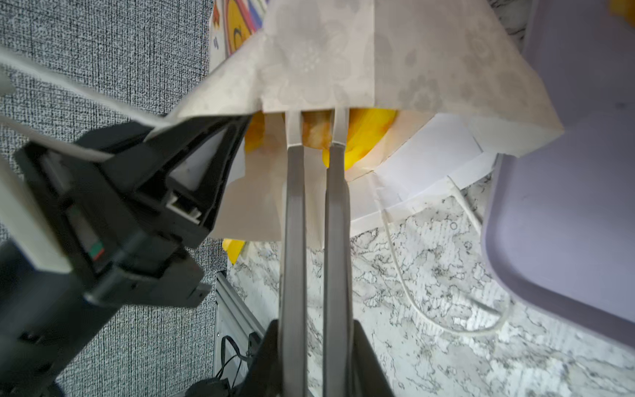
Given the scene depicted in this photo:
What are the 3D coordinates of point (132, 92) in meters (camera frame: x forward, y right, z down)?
(0.468, -0.351, -0.188)

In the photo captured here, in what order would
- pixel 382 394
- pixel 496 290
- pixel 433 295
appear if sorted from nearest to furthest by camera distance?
pixel 382 394
pixel 496 290
pixel 433 295

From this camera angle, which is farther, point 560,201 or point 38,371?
point 560,201

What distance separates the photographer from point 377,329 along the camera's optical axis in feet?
0.81

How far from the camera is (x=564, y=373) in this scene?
0.14 metres

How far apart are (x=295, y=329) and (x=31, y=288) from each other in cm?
10.9

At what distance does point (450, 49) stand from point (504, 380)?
0.20 meters

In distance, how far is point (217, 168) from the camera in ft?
0.49

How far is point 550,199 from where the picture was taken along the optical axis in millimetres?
144

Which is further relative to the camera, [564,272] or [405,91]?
[564,272]

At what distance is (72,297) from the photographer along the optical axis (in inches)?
4.11

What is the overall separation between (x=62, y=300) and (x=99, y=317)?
0.067 ft

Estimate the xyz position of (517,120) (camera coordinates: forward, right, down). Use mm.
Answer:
(100, 82, -30)

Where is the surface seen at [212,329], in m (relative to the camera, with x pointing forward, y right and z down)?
(0.649, -0.271, 0.317)

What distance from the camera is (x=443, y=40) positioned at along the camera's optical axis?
9.1 cm

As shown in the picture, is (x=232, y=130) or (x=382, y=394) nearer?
(x=382, y=394)

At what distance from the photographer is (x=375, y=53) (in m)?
0.08

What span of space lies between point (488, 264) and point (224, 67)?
180 mm

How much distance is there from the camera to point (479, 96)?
9.3cm

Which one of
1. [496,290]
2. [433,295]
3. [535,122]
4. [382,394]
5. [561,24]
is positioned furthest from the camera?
[433,295]

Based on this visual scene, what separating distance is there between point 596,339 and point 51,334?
267 mm

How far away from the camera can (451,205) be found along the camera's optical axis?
0.19m

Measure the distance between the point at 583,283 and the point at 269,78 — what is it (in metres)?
0.19
